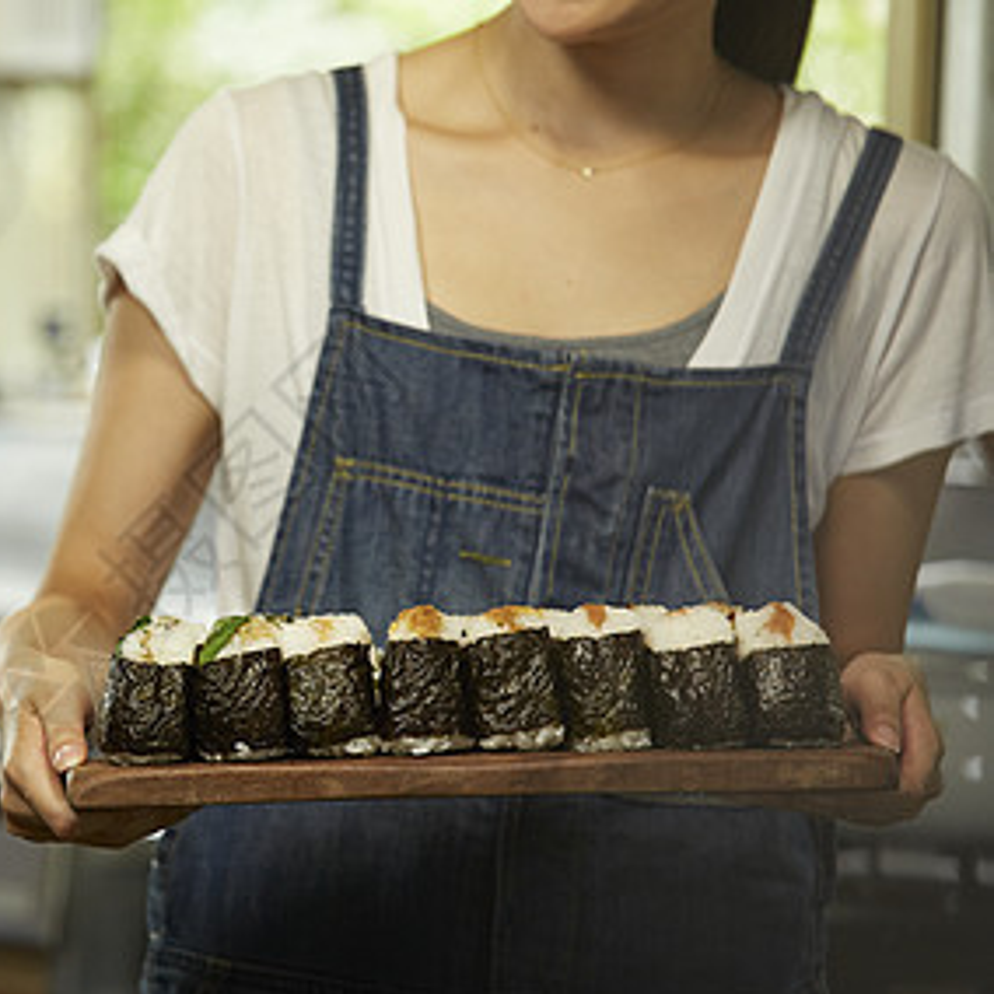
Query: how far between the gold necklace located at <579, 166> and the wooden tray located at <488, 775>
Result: Approximately 1.3 ft
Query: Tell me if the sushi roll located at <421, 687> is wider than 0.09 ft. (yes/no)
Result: Yes
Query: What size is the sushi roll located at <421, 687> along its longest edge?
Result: Approximately 0.3 ft
